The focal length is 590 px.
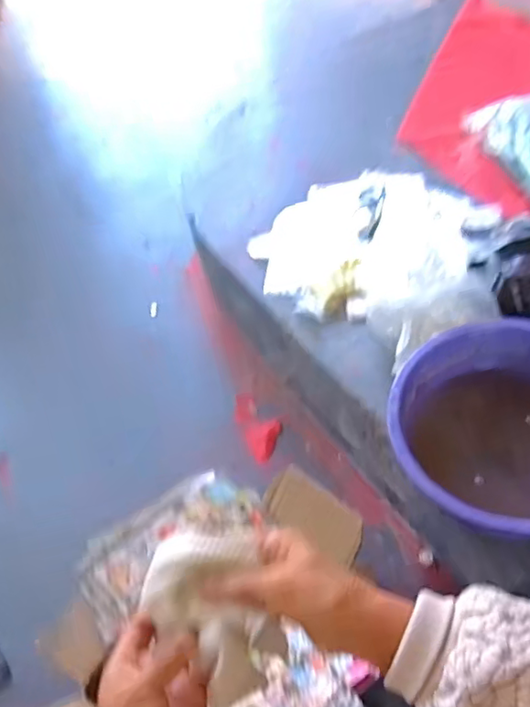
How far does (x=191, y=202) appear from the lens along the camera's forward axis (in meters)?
1.157

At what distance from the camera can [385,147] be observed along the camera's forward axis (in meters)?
1.193

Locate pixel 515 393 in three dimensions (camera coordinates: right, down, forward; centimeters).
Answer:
(32.0, 5.3, 72.4)

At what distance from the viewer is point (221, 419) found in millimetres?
1178

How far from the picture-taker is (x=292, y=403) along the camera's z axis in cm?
101.8

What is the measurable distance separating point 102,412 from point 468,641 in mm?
957

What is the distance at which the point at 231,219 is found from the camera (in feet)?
3.659

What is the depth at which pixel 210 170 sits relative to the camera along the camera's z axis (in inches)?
47.58

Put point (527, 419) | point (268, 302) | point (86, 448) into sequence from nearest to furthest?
point (527, 419)
point (268, 302)
point (86, 448)

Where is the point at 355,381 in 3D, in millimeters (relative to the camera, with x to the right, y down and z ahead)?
(134, 47, 848)

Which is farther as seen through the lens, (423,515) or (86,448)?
(86,448)

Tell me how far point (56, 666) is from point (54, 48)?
208.0 cm

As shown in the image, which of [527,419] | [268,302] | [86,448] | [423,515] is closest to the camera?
[527,419]

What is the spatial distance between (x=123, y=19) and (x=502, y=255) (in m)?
1.878

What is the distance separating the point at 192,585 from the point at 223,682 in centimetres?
6.4

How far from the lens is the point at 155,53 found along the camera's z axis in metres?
2.058

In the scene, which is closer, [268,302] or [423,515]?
[423,515]

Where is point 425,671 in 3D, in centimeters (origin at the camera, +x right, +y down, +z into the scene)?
(9.5, 19.0, 31.2)

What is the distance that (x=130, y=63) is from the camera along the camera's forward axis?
2029mm

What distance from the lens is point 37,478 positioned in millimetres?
1086

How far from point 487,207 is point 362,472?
0.504 meters

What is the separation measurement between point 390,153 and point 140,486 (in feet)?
2.520

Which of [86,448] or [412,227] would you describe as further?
[86,448]
